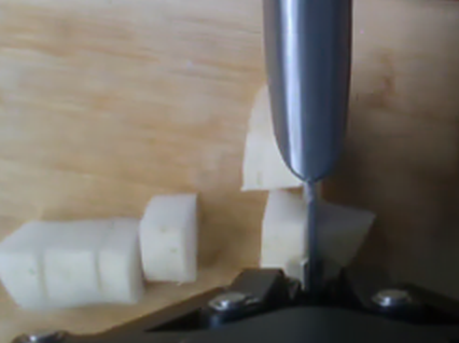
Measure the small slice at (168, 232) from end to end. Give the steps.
True size ~ 2.6 cm
Endpoints: (168, 196), (168, 280)
Size in the image = 280 - 196 = 84 px
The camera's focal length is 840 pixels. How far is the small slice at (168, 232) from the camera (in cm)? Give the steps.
Distance from the camera = focal length * true size / size in the image = 840 * 2.6 / 84 = 26.0 cm
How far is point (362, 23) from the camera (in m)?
0.272
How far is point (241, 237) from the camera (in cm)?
28.4
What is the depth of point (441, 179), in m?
0.273
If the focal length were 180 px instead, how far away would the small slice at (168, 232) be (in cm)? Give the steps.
Distance from the camera = focal length * true size / size in the image = 180 * 2.6 / 84 = 5.6 cm
